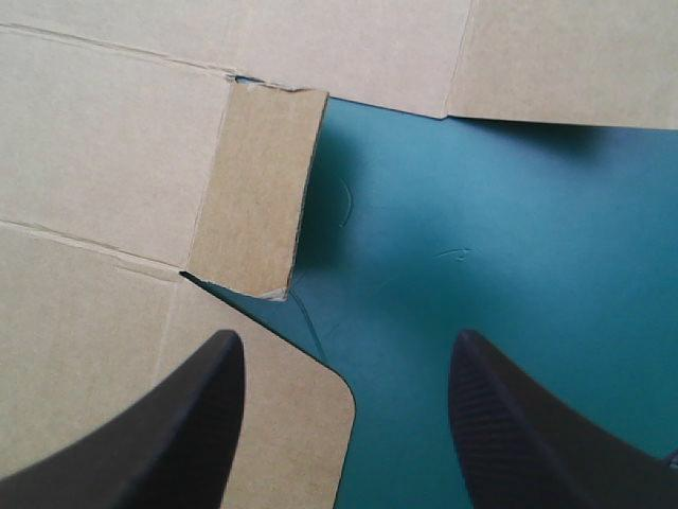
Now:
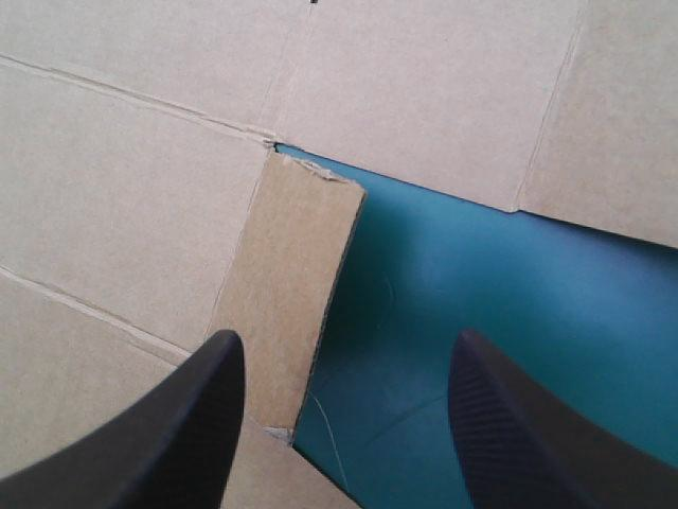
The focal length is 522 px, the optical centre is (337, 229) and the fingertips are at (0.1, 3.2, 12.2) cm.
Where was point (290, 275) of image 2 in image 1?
[268, 174]
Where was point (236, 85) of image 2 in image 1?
[196, 27]
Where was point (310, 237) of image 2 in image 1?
[283, 139]
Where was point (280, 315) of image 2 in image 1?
[262, 208]
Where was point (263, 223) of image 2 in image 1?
[234, 143]
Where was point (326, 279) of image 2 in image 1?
[303, 165]
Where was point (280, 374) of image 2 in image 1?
[269, 251]
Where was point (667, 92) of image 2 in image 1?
[553, 7]
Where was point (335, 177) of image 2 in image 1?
[300, 88]
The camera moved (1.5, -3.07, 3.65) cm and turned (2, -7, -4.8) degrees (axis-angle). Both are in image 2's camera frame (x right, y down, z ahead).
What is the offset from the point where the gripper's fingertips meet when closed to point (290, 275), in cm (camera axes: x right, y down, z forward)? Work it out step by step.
In image 1: (268, 174)
Lens distortion: small
With the camera's turn undone = (268, 174) rotated by (-2, 7, 4.8) degrees = (336, 190)
Parallax in y = 190 - 275 = -85 px
Pixels from centre = 190 - 229 = -39 px
Depth = (focal length * move down - pixels from centre * move ahead) / parallax = (522 * (-3.07) - (-39) * 3.65) / (-85) = (-1602.54 - (-142.35)) / (-85) = -1460.19 / (-85) = 17.2 cm
Right of the camera = (x - centre x) * depth / focal length = (290 - 337) * 17.2 / 522 = -1.5 cm
Down from the camera = (y - centre y) * depth / focal length = (275 - 229) * 17.2 / 522 = 1.5 cm
Offset = (right, down, depth) - fingertips = (-1.5, 1.5, 17.2) - (0.1, 3.2, 12.2) = (-1.6, -1.7, 5.0) cm
Between the fingers? no
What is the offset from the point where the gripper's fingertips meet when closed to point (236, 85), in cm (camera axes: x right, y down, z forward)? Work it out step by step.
In image 1: (196, 27)
Lens distortion: small
With the camera's turn undone = (196, 27) rotated by (-2, 7, 4.8) degrees = (280, 44)
Parallax in x = 280 - 236 = 44 px
Pixels from centre = 280 - 337 = -57 px
Depth = (focal length * move right - pixels from centre * move ahead) / parallax = (522 * 1.5 - (-57) * 3.65) / 44 = (783 - (-208.05)) / 44 = 991.05 / 44 = 22.5 cm
Right of the camera = (x - centre x) * depth / focal length = (236 - 337) * 22.5 / 522 = -4.4 cm
Down from the camera = (y - centre y) * depth / focal length = (85 - 229) * 22.5 / 522 = -6.2 cm
Offset = (right, down, depth) - fingertips = (-4.4, -6.2, 22.5) - (0.1, 3.2, 12.2) = (-4.5, -9.4, 10.3) cm
Between the fingers? no
